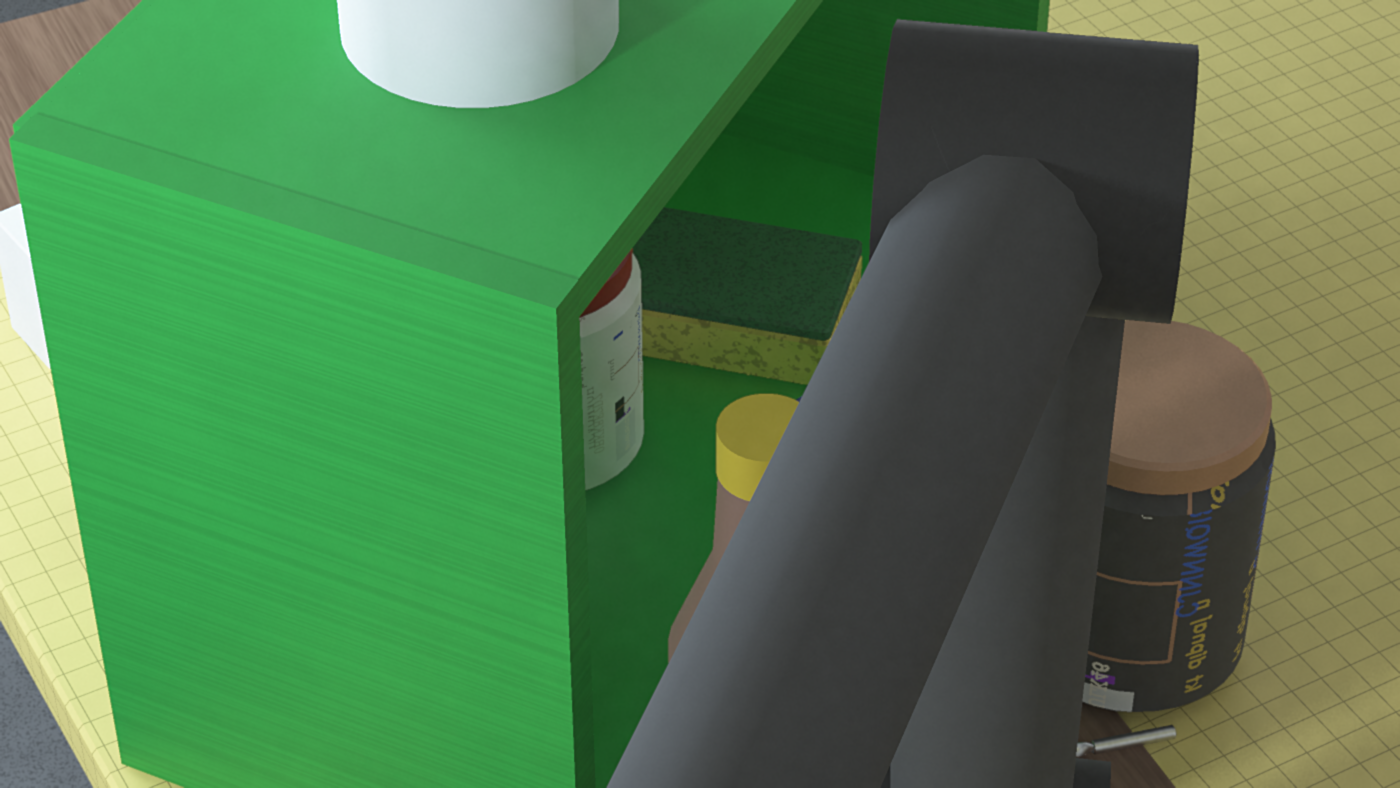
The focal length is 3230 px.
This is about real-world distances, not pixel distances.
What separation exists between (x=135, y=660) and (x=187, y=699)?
2.3 centimetres

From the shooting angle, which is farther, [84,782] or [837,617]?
[84,782]

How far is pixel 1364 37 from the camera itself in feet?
4.94

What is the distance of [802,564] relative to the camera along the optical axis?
715mm

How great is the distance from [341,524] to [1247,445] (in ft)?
1.04

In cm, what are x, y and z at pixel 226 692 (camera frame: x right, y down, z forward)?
(-16.3, 10.3, 111.4)

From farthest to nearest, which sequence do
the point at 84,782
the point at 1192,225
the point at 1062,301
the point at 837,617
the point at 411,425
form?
the point at 84,782
the point at 1192,225
the point at 411,425
the point at 1062,301
the point at 837,617

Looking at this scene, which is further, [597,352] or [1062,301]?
[597,352]

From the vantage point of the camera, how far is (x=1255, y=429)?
111.8 centimetres

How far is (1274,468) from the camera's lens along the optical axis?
4.223 feet

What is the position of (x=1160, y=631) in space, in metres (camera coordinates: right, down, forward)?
(0.164, 0.085, 1.153)

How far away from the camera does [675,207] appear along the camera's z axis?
1389 millimetres

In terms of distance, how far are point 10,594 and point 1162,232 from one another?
591 mm

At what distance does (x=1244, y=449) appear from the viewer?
3.653 feet

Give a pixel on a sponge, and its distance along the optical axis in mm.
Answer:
[742,293], 1297 mm

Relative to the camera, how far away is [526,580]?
1.00 meters

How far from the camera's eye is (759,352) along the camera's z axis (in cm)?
129.6

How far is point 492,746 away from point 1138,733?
0.25 metres
